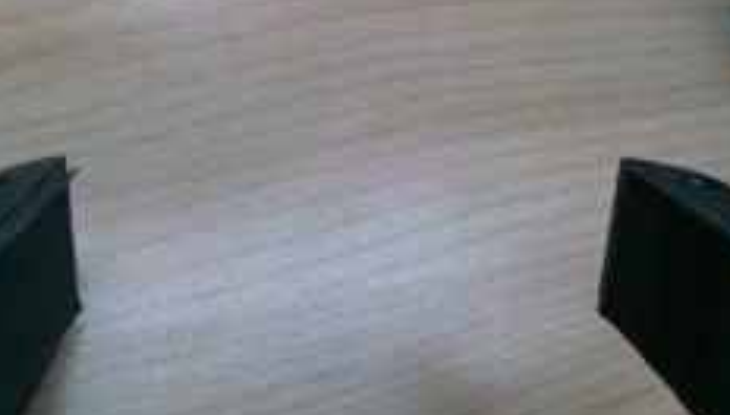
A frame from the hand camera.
Q: What's the depth to the wooden desk near (243, 17)?
A: 13.8 centimetres
Q: closer to camera: the point at (564, 205) or the point at (643, 319)?
A: The point at (643, 319)
Q: The point at (199, 139) — depth?
A: 12.1 centimetres
Q: how far away is the point at (589, 344) from the camera in this shot
A: 12.9 centimetres
Q: I need the actual distance from the wooden desk near (243, 17) to the point at (168, 224), not the on-screen one.
A: 5.1 centimetres
Q: How much distance separates the camera from the point at (262, 284)?
A: 11.3 centimetres
